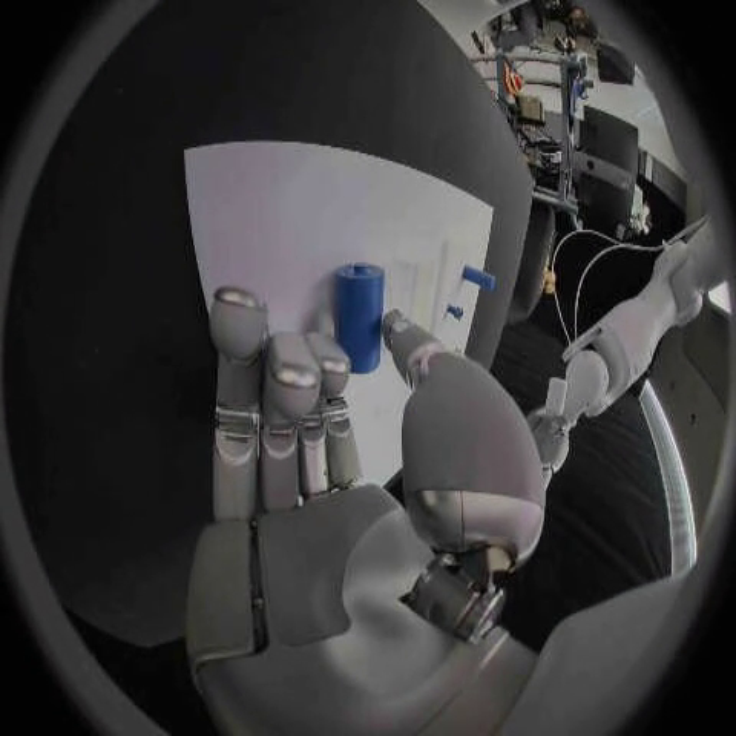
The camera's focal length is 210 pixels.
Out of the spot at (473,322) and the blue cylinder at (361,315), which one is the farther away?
The spot at (473,322)

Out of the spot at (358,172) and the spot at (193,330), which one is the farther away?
The spot at (358,172)

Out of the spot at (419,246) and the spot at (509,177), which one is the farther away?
The spot at (509,177)

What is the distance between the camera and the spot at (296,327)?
Roughly 5.2 inches

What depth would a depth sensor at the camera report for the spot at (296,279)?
Roughly 4.7 inches

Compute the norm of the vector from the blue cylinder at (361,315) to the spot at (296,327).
Roughly 1.7 inches

